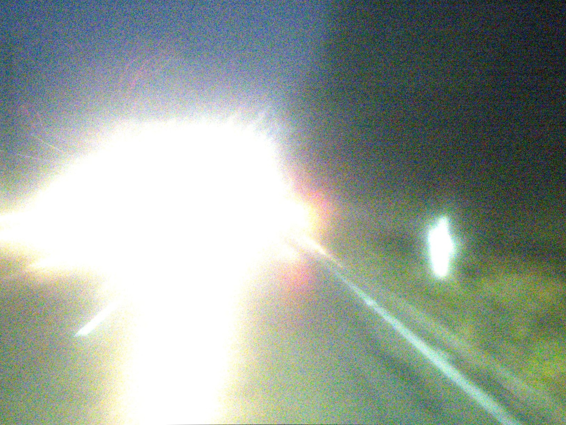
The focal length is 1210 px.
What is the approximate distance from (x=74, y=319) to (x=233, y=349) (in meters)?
3.18

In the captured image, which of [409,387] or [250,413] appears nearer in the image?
[250,413]

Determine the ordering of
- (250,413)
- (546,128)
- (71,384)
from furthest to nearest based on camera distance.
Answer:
(546,128) > (71,384) > (250,413)

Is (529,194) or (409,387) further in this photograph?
(529,194)

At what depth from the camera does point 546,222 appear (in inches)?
1095

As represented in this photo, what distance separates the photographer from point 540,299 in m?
12.6

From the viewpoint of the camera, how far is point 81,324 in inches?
533

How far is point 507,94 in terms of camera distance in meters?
34.1

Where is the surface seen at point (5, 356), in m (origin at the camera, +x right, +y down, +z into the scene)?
(-2.58, 1.32, 11.21)

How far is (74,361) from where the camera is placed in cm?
1049

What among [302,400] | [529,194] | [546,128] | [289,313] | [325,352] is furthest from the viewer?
[529,194]

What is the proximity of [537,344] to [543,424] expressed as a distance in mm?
2344

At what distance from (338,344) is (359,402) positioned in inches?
129

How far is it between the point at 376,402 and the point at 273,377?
52.9 inches

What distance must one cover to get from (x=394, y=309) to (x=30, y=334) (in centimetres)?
497

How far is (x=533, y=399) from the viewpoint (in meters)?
8.81

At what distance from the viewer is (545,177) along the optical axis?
2868 cm

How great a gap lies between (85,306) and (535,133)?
18.8 m

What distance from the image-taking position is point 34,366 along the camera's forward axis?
1031 cm

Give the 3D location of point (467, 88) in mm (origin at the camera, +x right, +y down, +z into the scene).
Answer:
(5544, -3717, 36512)

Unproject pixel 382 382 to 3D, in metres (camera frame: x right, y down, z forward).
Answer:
(0.78, 1.32, 9.50)

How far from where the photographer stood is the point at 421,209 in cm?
1655

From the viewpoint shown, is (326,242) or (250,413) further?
(326,242)
